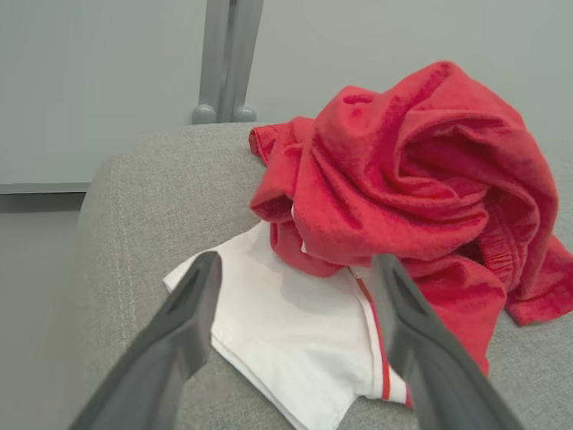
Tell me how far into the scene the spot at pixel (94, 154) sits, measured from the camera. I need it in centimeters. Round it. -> approx. 62 cm
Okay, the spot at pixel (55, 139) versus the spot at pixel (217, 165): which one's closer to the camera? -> the spot at pixel (217, 165)
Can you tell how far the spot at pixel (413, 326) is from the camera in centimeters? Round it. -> approx. 8 cm
